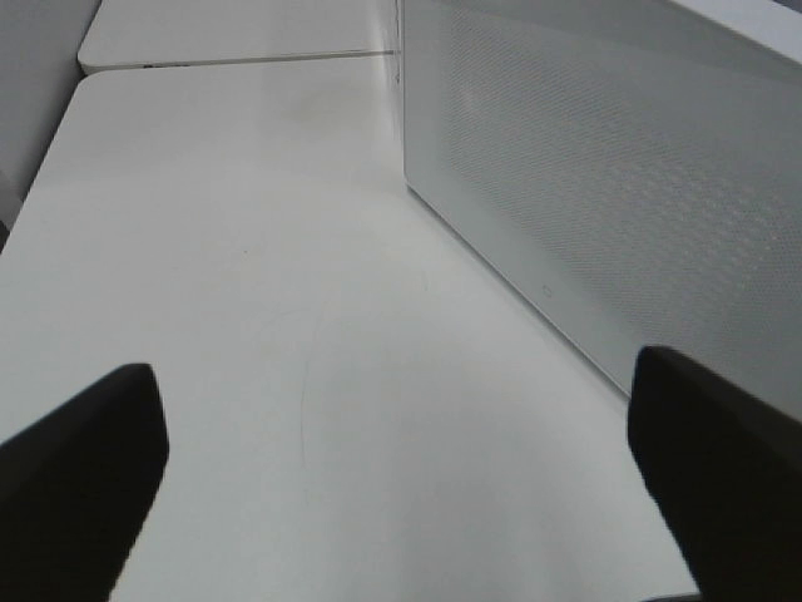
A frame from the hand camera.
Only counting the approach direction, the microwave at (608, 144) is forward of the fingertip plane by 0.22 metres.
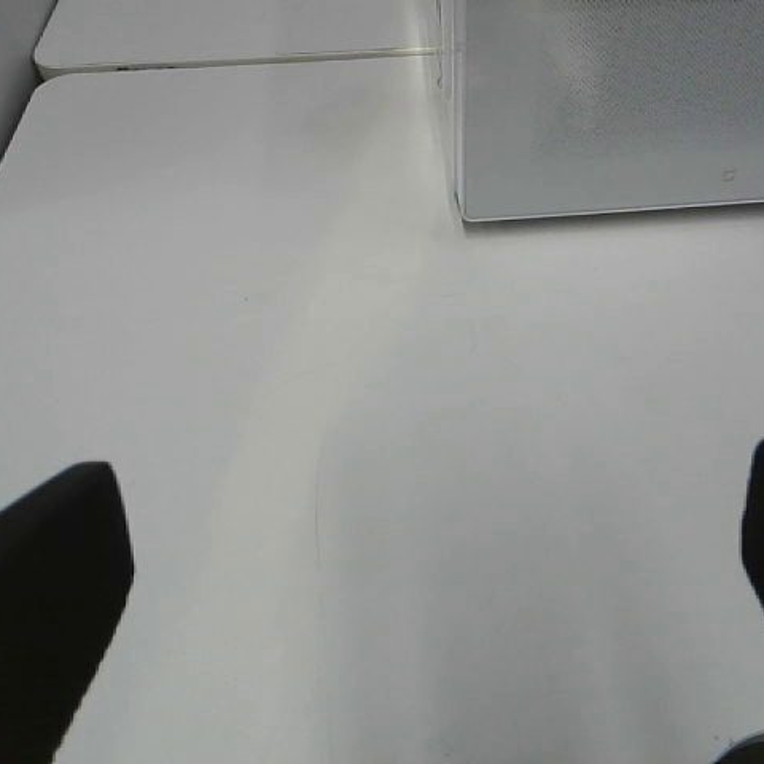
Only counting the approach direction, the microwave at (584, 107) is forward of the fingertip plane by 0.38 metres.
